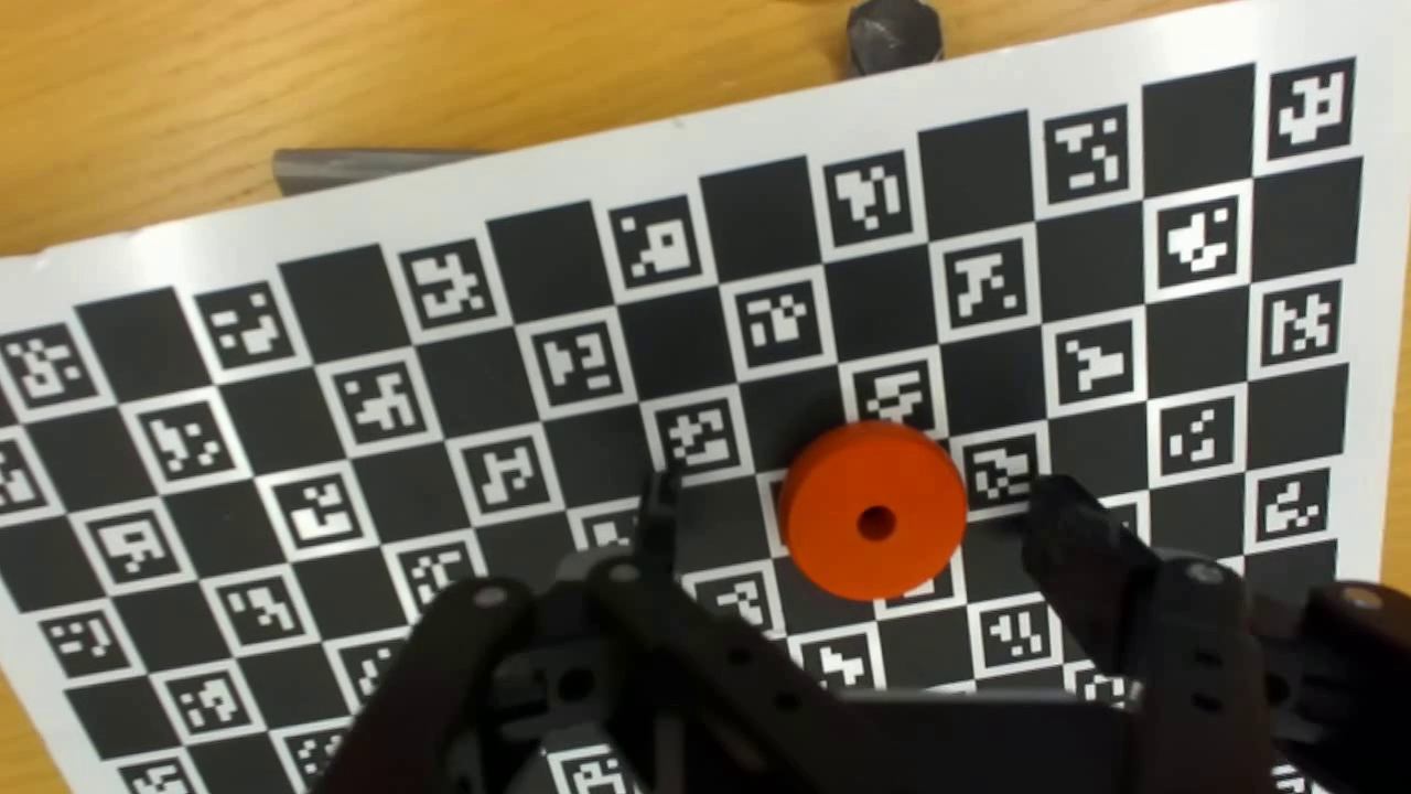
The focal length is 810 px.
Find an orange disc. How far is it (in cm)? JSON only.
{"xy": [876, 475], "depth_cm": 15.6}
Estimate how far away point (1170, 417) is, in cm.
16.5
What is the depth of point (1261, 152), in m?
0.148
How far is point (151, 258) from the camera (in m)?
0.150
